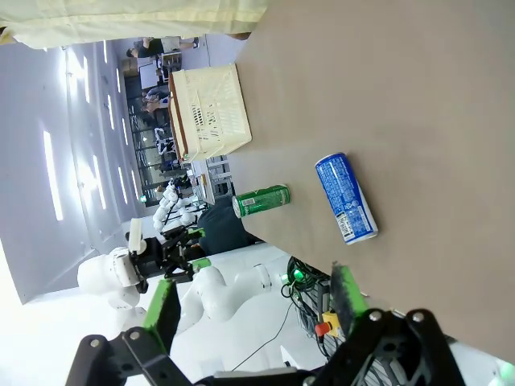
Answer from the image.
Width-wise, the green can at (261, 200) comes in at 49 mm.
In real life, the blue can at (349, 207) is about 132 mm long.
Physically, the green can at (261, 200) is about 140 mm in length.
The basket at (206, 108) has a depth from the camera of 811 mm.
